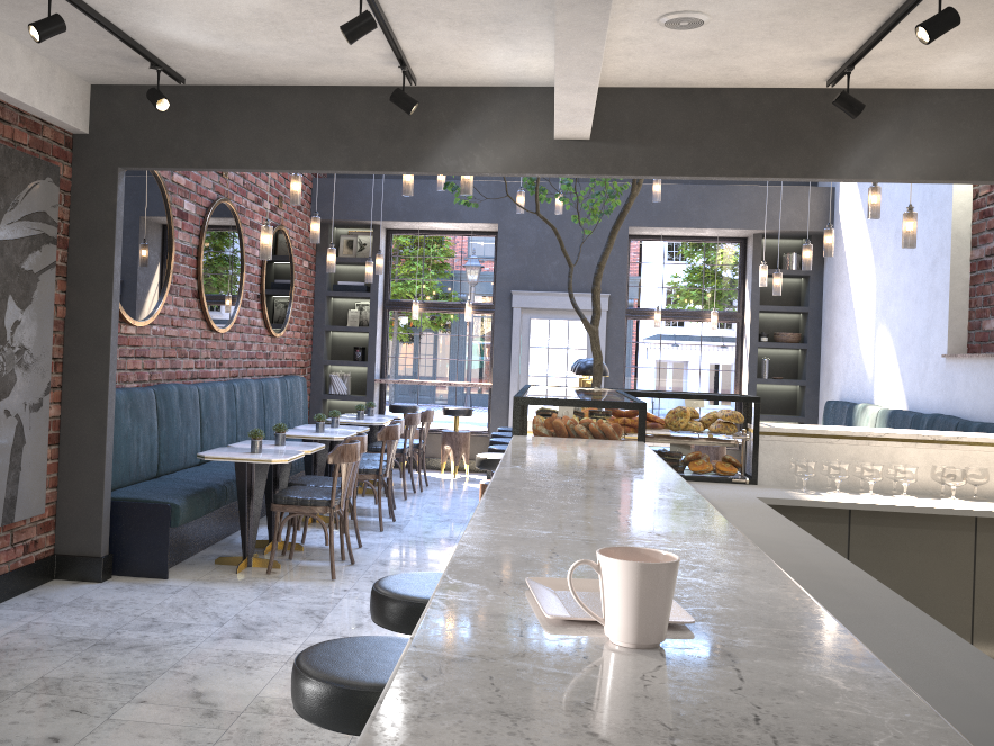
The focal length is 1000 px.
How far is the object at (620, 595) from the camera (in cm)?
119.3
